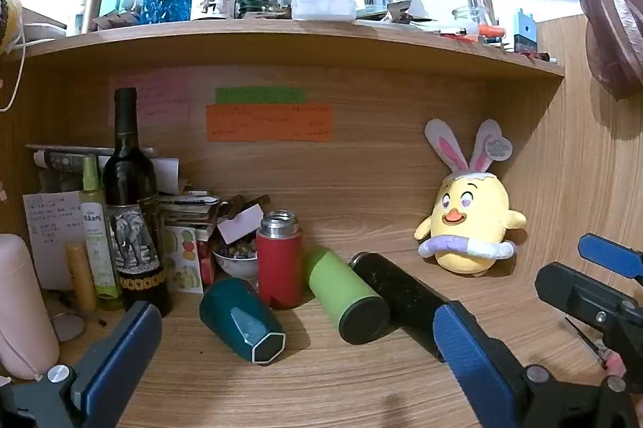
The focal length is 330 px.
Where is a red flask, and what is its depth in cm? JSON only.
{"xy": [278, 249], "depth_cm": 40.7}
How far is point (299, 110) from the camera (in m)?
0.528
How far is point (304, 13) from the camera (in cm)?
27.5
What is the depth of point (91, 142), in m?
0.486
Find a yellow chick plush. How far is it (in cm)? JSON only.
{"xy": [471, 216], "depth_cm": 47.2}
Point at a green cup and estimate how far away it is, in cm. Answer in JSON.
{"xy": [350, 303], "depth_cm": 34.8}
